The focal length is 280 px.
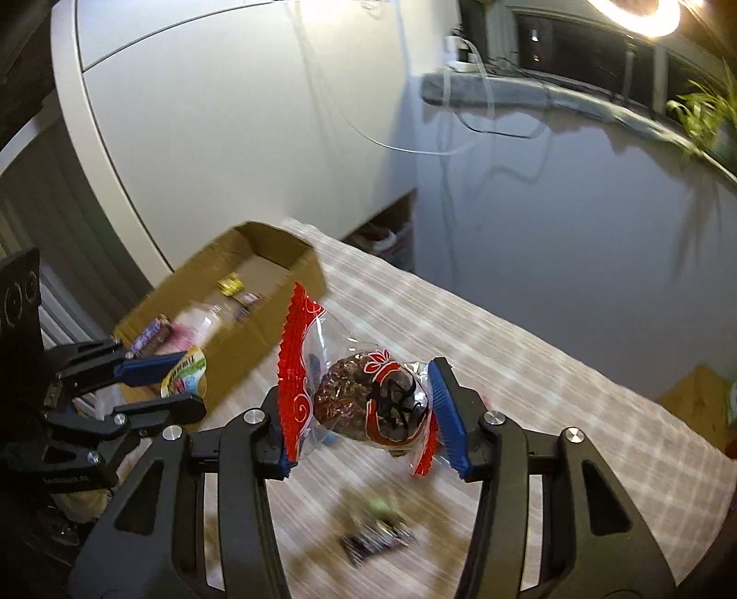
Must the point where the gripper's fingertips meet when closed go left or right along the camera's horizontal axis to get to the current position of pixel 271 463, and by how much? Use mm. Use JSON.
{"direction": "left", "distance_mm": 28}

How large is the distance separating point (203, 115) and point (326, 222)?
1.097 feet

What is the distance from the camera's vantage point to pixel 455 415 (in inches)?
3.07

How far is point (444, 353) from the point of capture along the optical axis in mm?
254

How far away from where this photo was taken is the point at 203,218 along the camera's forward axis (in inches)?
14.72

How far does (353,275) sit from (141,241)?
0.311 meters

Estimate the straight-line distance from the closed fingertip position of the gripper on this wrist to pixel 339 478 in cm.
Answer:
12.8

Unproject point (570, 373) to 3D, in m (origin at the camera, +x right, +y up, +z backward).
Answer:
(0.189, -0.078, -0.211)

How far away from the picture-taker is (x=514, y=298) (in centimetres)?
73.8

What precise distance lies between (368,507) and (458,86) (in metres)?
0.694

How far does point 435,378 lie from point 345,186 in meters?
0.539

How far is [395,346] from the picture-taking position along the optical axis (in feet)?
0.876

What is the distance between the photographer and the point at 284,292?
264 mm

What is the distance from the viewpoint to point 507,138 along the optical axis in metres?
0.485

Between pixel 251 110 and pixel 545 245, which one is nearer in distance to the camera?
pixel 251 110

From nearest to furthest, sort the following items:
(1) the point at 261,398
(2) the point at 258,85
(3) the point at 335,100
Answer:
(1) the point at 261,398, (2) the point at 258,85, (3) the point at 335,100

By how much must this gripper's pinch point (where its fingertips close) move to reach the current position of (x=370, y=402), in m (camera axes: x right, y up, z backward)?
(-0.001, -0.001, 0.039)

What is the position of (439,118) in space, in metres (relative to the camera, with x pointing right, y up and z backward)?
(0.161, 0.403, -0.563)

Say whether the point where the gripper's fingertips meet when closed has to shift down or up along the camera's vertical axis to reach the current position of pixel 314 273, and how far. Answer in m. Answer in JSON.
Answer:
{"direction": "up", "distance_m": 0.056}

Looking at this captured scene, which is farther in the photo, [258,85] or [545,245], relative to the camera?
[545,245]

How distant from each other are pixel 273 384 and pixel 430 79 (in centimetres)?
65.2

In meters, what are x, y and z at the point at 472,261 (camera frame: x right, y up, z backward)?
(0.294, 0.085, -0.779)

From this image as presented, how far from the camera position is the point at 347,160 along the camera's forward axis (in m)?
0.539

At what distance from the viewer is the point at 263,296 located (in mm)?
336

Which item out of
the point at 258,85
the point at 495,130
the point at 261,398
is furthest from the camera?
the point at 495,130

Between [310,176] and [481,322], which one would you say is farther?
[310,176]
